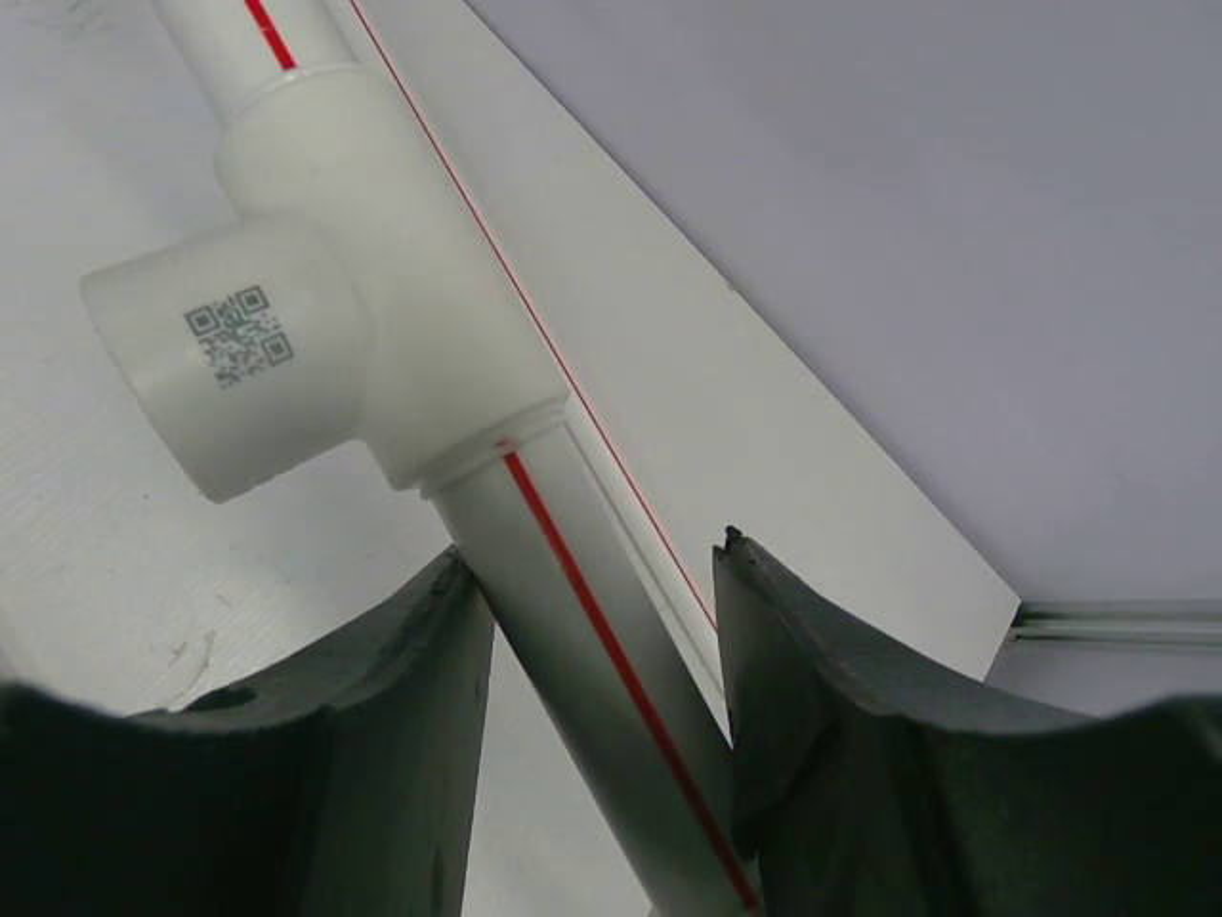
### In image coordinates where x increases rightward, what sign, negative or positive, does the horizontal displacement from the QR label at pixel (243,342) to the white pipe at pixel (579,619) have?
positive

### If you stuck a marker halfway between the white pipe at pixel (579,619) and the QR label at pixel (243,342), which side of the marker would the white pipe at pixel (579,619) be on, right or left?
right

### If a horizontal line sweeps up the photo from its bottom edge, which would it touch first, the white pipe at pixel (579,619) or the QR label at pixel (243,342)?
the white pipe

